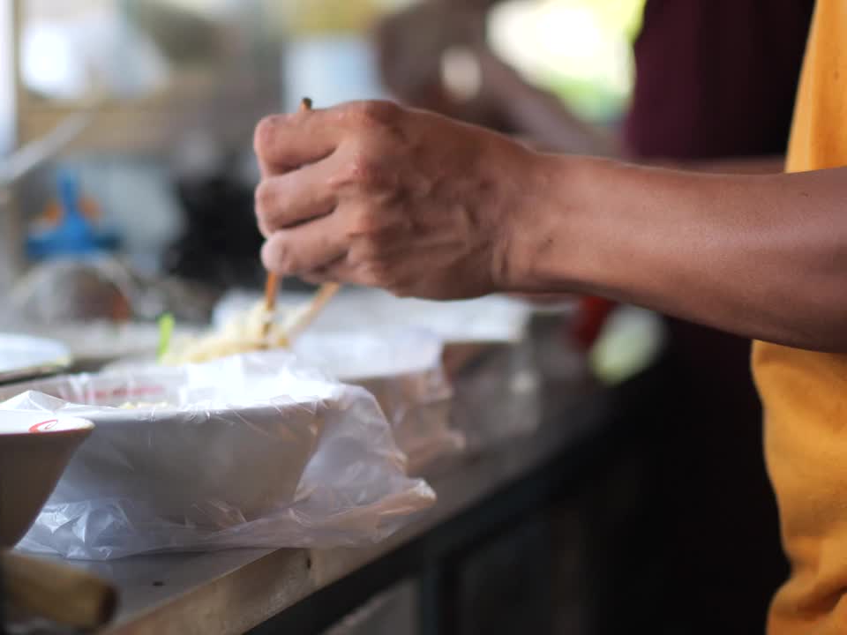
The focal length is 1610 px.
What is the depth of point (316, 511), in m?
0.838
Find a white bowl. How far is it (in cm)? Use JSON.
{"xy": [183, 446], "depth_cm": 77.0}
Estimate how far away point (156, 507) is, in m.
0.790
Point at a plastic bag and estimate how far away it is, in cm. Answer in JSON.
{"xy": [221, 460], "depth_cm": 78.0}
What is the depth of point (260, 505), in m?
0.812
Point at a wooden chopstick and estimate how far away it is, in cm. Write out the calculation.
Location: (273, 276)
Endpoints: (265, 344), (307, 97)
Apparent span = sqrt((307 - 265)**2 + (344 - 97)**2) = 251 px
Actual span ~ 15.9 cm
Depth = focal length * actual span / apparent span = 1610 * 15.9 / 251 = 102.0 cm
